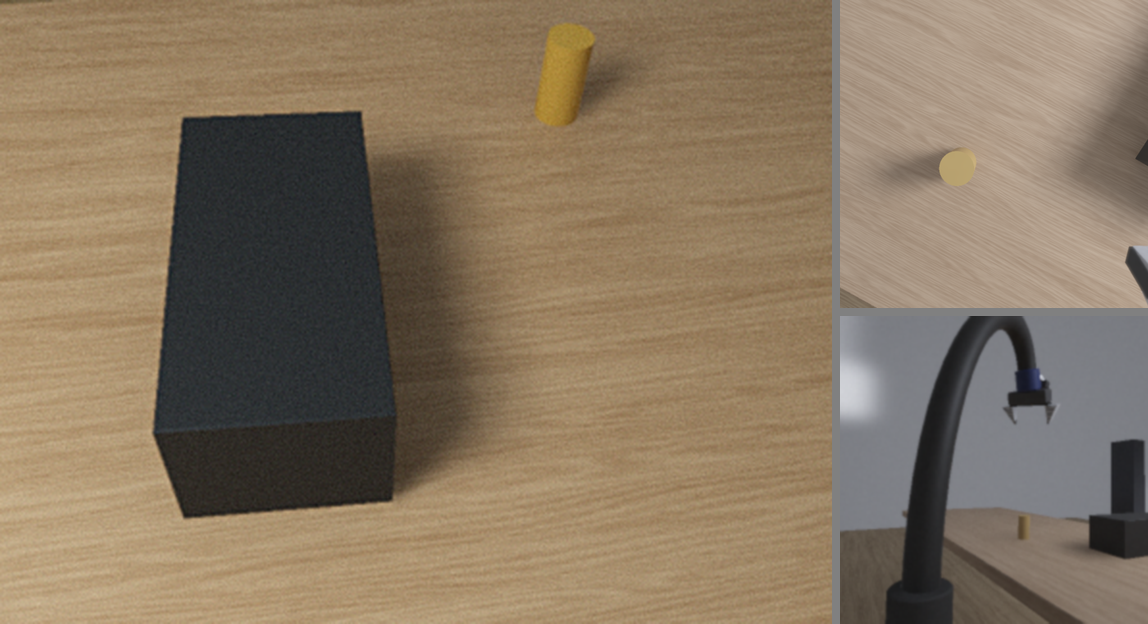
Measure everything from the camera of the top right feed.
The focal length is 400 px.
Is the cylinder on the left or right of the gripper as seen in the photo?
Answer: right
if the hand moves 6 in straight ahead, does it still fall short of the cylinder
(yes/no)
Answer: Yes
